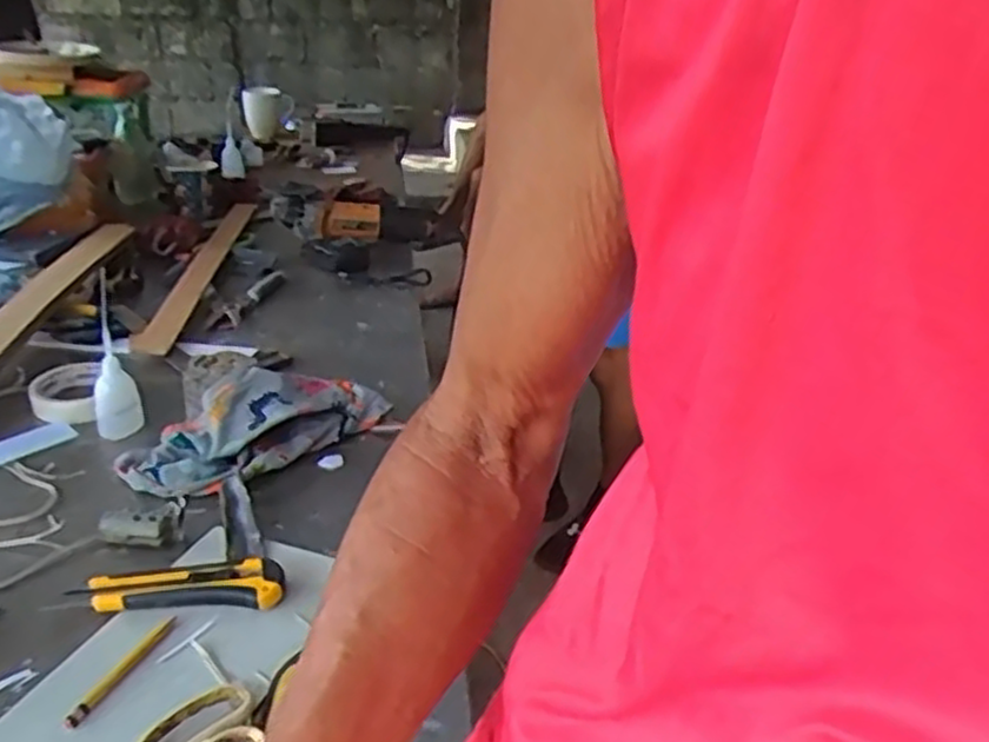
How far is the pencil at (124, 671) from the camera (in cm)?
54.7
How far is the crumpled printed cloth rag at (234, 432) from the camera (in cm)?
79.0
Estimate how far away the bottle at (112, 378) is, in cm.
78.7
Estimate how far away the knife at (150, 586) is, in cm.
59.9
